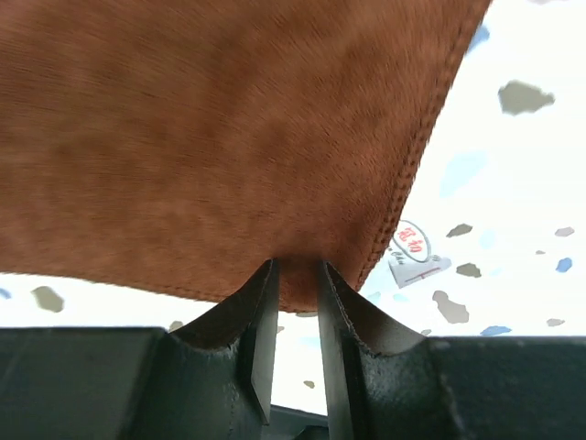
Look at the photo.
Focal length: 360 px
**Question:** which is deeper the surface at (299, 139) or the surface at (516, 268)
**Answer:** the surface at (516, 268)

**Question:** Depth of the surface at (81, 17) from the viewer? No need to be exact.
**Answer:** 97 mm

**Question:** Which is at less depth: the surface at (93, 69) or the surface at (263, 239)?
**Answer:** the surface at (93, 69)

